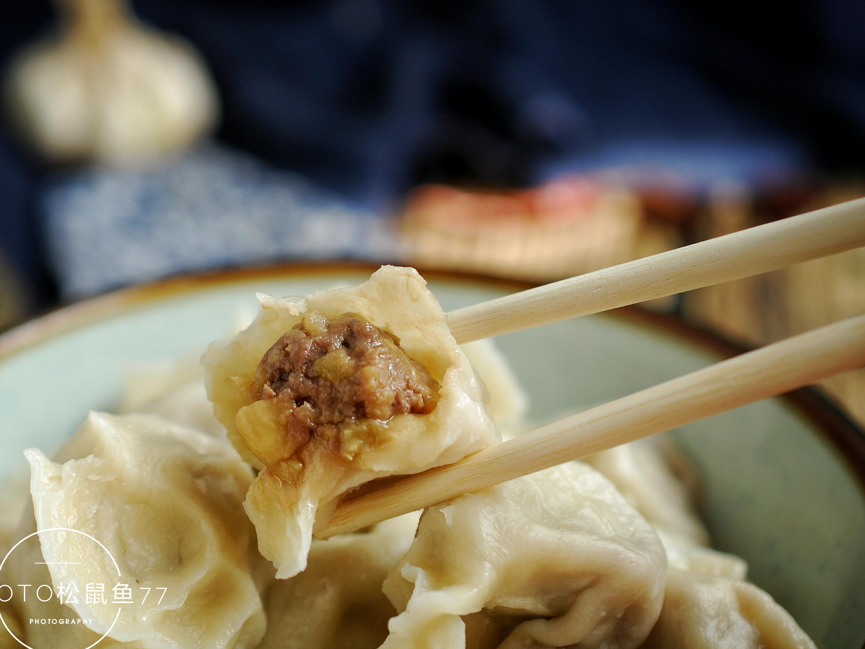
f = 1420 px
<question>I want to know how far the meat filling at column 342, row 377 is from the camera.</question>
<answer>I'd estimate 8.2 inches.</answer>
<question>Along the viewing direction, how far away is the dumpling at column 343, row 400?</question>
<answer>Approximately 8.2 inches.</answer>
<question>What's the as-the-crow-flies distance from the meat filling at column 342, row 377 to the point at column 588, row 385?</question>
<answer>About 4.2 inches apart.</answer>
